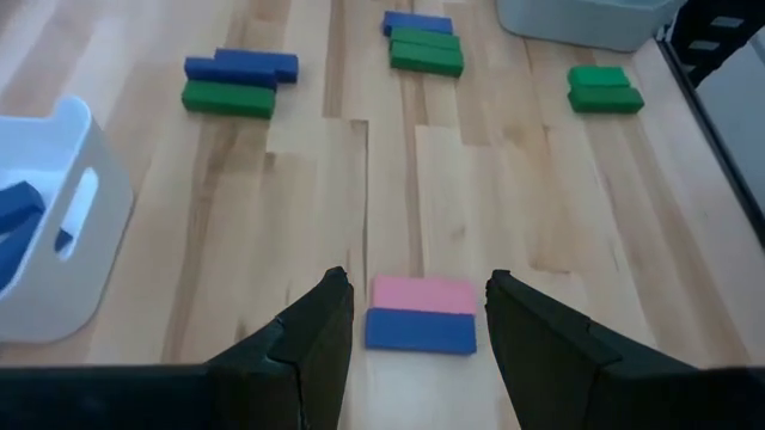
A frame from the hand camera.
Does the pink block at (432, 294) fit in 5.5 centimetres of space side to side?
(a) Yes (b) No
a
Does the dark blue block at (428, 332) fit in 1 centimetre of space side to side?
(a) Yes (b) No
b
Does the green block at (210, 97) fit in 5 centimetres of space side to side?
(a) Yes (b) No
a
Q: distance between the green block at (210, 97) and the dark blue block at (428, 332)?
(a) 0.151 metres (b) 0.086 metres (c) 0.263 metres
c
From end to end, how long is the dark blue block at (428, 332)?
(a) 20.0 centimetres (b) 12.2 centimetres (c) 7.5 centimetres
c
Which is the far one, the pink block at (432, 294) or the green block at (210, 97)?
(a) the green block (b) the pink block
a
